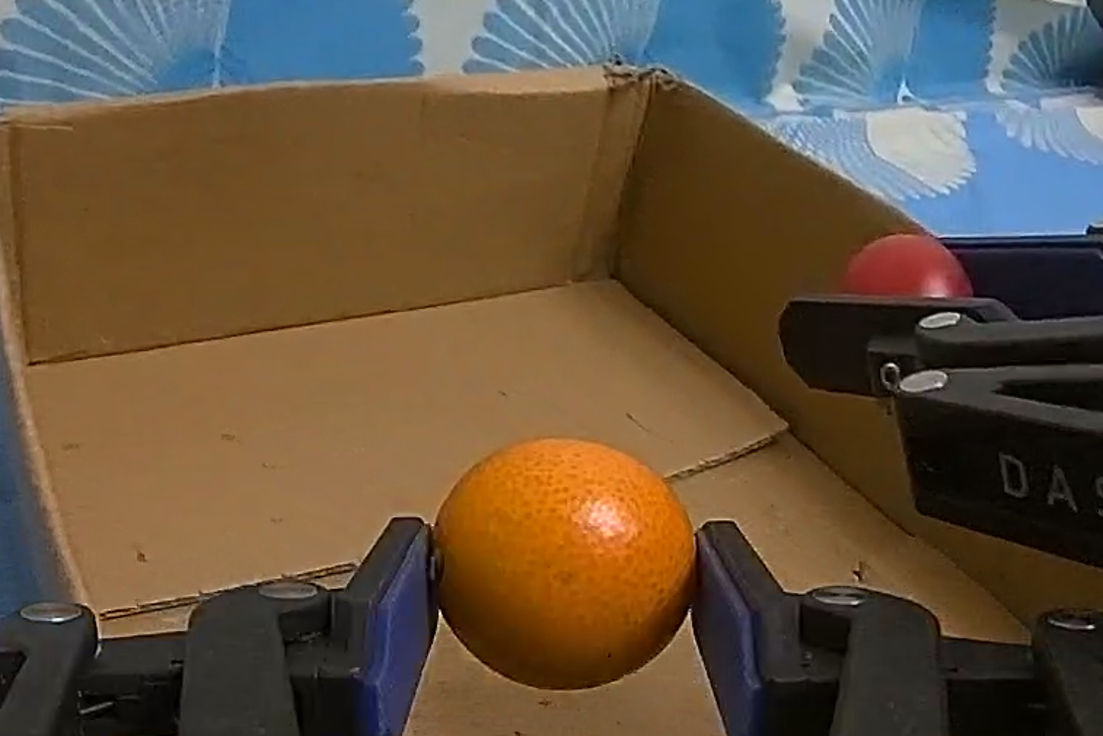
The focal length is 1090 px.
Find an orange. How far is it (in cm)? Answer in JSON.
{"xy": [564, 548], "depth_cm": 13.5}
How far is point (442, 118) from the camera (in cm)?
41.4
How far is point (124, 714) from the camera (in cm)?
8.9
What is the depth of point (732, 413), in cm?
41.7
